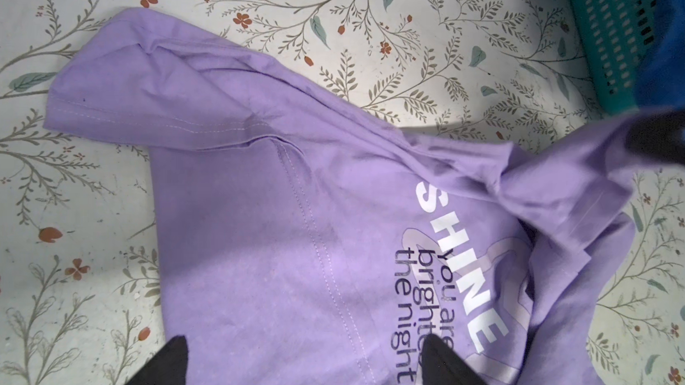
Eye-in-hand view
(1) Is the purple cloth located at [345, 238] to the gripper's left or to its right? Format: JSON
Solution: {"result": "right"}
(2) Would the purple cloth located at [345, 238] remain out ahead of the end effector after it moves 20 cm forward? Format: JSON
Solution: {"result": false}
